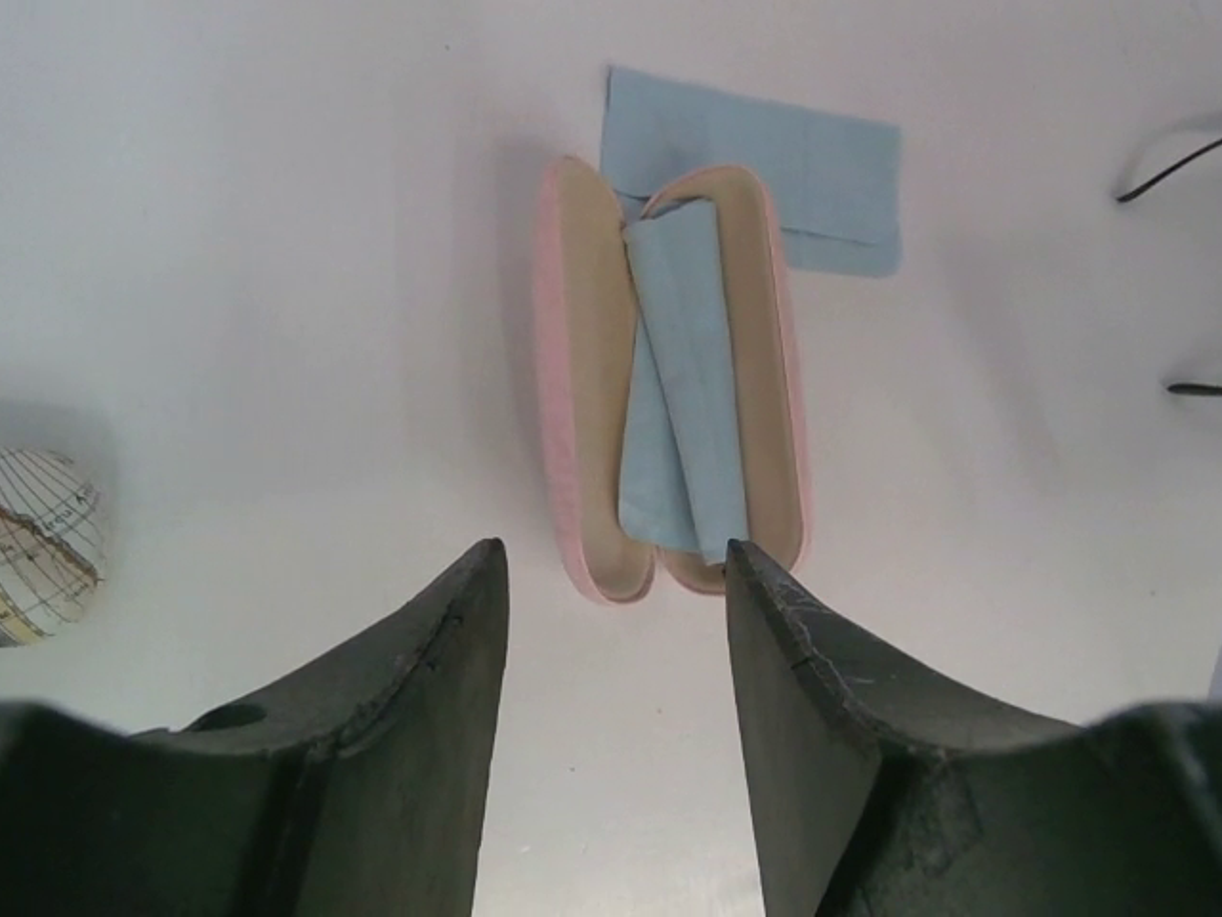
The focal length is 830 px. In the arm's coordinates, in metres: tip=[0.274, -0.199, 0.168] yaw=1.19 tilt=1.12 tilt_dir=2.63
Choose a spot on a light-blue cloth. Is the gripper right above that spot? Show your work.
Light-blue cloth: at (678, 447)
Spot straight below the gripper: (510, 605)
Gap right in the image ≈ 0.058 m
Gap up in the image ≈ 0.057 m
Image right, in the arm's axes = (cos(yaw), sin(yaw)) = (cos(1.19), sin(1.19)) = (0.372, 0.928)
Image up, in the arm's axes = (-sin(yaw), cos(yaw)) = (-0.928, 0.372)
Move = gap right × image right + gap up × image up = 0.058 × (0.372, 0.928) + 0.057 × (-0.928, 0.372) = (-0.031, 0.075) m
Goal = tip + move = (0.274, -0.199) + (-0.031, 0.075) = (0.243, -0.124) m
Length of the move = √((-0.031)² + 0.075²) = 0.081 m
Lined up (within 0.02 m)? 0.081 ≥ 0.02, so no
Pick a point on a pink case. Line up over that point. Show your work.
Pink case: at (583, 276)
Spot straight below the gripper: (510, 605)
Gap right in the image ≈ 0.017 m
Gap up in the image ≈ 0.111 m
Image right, in the arm's axes = (cos(yaw), sin(yaw)) = (cos(1.19), sin(1.19)) = (0.372, 0.928)
Image up, in the arm's axes = (-sin(yaw), cos(yaw)) = (-0.928, 0.372)
Move = gap right × image right + gap up × image up = 0.017 × (0.372, 0.928) + 0.111 × (-0.928, 0.372) = (-0.097, 0.057) m
Goal = tip + move = (0.274, -0.199) + (-0.097, 0.057) = (0.177, -0.142) m
Length of the move = √((-0.097)² + 0.057²) = 0.113 m
Lined up before moving (within 0.02 m)? 0.113 ≥ 0.02, so no
